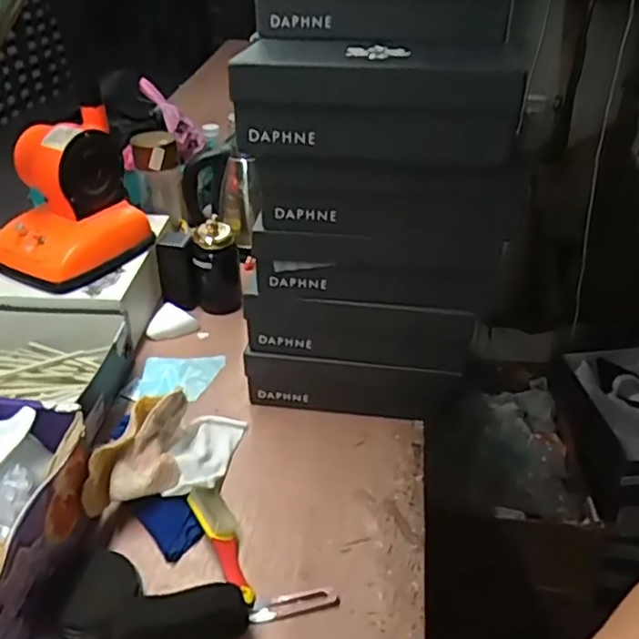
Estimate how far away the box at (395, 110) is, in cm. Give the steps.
Edges: (229, 93), (521, 104)
True size parallel to the image plane ~ 33.1 cm
Apparent size = sqrt((521 - 229)**2 + (104 - 93)**2) = 292 px
Focal length ~ 650 px
Depth = focal length * true size / apparent size = 650 * 33.1 / 292 = 73.7 cm
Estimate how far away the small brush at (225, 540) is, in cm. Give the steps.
Edges: (197, 488), (253, 604)
True size parallel to the image plane ~ 14.8 cm
Apparent size = sqrt((253 - 197)**2 + (604 - 488)**2) = 129 px
Depth = focal length * true size / apparent size = 650 * 14.8 / 129 = 74.6 cm
